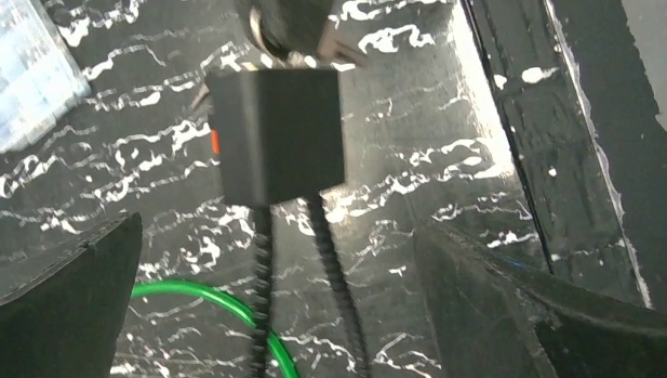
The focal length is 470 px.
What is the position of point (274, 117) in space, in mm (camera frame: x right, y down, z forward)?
(-13, -15, 99)

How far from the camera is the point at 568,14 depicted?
0.440m

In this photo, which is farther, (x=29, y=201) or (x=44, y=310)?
(x=29, y=201)

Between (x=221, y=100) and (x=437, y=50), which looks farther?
(x=437, y=50)

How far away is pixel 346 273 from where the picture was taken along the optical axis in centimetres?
48.0

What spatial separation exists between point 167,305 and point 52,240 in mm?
168

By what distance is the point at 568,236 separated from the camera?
1.479ft

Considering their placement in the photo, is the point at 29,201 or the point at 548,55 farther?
the point at 29,201

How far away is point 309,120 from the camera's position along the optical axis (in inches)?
4.22

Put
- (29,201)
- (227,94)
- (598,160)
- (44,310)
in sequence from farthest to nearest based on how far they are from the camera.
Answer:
(29,201) → (598,160) → (227,94) → (44,310)

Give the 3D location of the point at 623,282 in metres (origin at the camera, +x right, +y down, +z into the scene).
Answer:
(0.255, 0.082, 0.446)

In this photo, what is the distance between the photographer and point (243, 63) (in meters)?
0.485

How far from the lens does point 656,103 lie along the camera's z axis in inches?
17.10

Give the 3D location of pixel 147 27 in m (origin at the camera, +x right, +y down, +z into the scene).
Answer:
(-0.210, -0.182, 0.500)

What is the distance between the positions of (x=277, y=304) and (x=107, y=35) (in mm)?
360

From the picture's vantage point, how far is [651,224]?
43.9 centimetres

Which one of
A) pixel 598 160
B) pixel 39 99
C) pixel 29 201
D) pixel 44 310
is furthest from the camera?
pixel 29 201

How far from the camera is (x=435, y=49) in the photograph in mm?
459

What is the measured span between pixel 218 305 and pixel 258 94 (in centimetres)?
44.4

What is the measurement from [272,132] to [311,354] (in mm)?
430

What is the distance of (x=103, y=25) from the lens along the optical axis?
0.507 m

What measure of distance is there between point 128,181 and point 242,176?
46.4 centimetres

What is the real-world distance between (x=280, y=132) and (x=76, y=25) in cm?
53.6
